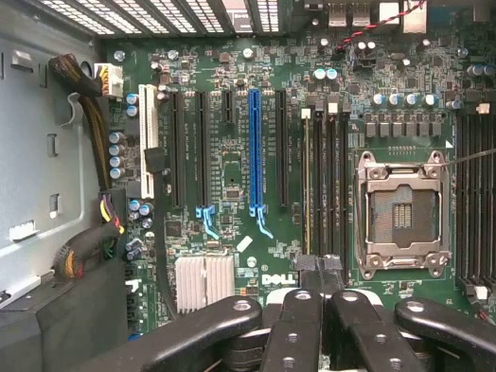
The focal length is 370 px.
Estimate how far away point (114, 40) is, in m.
0.291
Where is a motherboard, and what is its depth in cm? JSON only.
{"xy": [308, 145], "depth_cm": 27.4}
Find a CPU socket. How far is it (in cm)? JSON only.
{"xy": [402, 199], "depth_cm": 29.8}
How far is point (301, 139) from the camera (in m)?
0.296
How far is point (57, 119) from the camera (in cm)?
24.1
